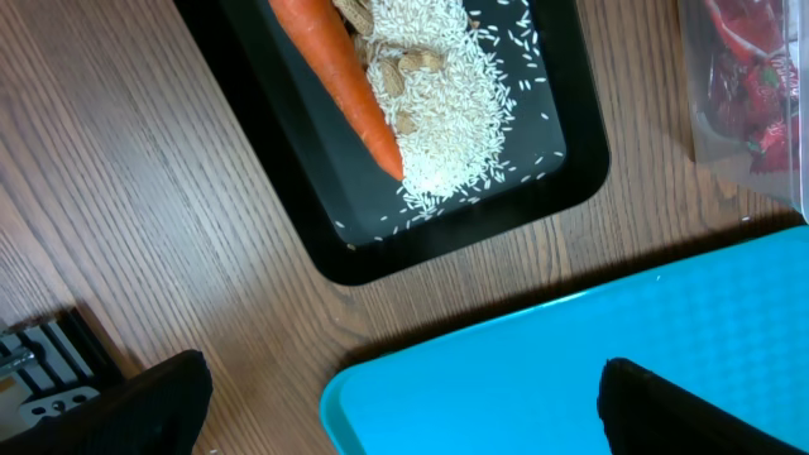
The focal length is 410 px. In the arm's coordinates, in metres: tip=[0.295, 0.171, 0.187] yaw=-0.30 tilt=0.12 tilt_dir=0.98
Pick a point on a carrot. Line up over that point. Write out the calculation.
Carrot: at (310, 19)
Going straight down, the gripper lands at: (396, 182)
Gap right in the image ~ -0.046 m
Gap up in the image ~ 0.095 m
Image right, in the arm's axes = (cos(yaw), sin(yaw)) = (cos(-0.30), sin(-0.30)) = (0.955, -0.296)
Image up, in the arm's axes = (-sin(yaw), cos(yaw)) = (0.296, 0.955)
Move = gap right * image right + gap up * image up = -0.046 * (0.955, -0.296) + 0.095 * (0.296, 0.955) = (-0.016, 0.104) m
Target = tip + move = (0.295, 0.171) + (-0.016, 0.104) = (0.279, 0.275) m
Length of the move = sqrt((-0.016)**2 + 0.104**2) = 0.105 m
Lined up before the move (within 0.02 m)? 0.105 >= 0.02, so no
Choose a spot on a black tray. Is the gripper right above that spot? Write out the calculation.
Black tray: at (333, 185)
Going straight down, the gripper lands at: (396, 182)
Gap right in the image ~ -0.042 m
Gap up in the image ~ -0.003 m
Image right, in the arm's axes = (cos(yaw), sin(yaw)) = (cos(-0.30), sin(-0.30)) = (0.955, -0.296)
Image up, in the arm's axes = (-sin(yaw), cos(yaw)) = (0.296, 0.955)
Move = gap right * image right + gap up * image up = -0.042 * (0.955, -0.296) + (-0.003) * (0.296, 0.955) = (-0.041, 0.010) m
Target = tip + move = (0.295, 0.171) + (-0.041, 0.010) = (0.254, 0.181) m
Length of the move = sqrt((-0.041)**2 + 0.010**2) = 0.042 m
Lined up (within 0.02 m)? 0.042 >= 0.02, so no
